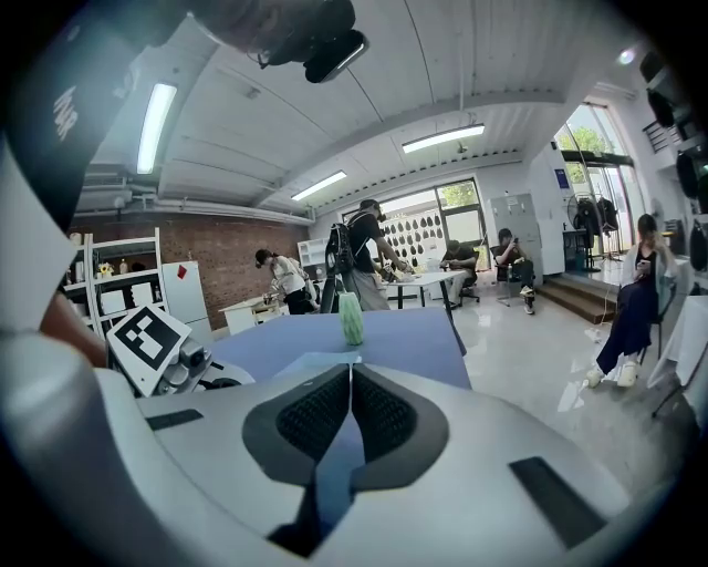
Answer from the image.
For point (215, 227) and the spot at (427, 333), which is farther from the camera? point (215, 227)
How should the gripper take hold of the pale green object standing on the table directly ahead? Grip its sides gently and keep it upright
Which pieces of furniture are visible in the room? Tables, chairs and shelves
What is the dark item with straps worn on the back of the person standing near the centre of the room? A backpack
